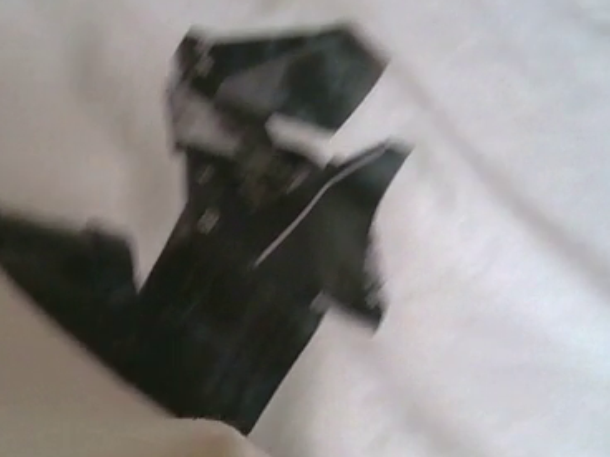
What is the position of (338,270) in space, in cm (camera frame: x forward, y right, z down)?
(15.9, 0.8, 1.0)

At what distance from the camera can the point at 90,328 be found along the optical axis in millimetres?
129

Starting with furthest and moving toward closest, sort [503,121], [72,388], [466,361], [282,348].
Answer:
1. [503,121]
2. [466,361]
3. [282,348]
4. [72,388]

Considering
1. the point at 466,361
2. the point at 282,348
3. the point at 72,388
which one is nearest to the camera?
the point at 72,388

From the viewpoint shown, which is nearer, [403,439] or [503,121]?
[403,439]

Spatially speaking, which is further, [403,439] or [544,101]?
[544,101]

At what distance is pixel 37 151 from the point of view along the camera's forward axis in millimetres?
132

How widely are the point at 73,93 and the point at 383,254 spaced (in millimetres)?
82

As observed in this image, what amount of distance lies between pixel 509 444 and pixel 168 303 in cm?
9.5

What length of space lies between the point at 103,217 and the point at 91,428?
4.3cm

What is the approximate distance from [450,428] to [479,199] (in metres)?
0.061

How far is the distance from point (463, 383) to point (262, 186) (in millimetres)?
71

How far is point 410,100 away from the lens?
180 millimetres

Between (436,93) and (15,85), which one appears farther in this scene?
(436,93)

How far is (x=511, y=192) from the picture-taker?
189mm

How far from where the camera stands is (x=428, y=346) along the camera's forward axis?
166 millimetres

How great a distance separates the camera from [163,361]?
5.29 inches

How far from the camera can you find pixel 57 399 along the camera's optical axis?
0.123 m

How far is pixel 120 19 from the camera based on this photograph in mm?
147

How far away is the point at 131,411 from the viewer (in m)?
0.129

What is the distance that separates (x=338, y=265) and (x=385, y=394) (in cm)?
3.3

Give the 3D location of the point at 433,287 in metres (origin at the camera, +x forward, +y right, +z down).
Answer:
(0.170, 0.032, 0.015)

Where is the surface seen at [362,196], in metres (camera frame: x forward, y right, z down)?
(0.166, 0.014, -0.008)
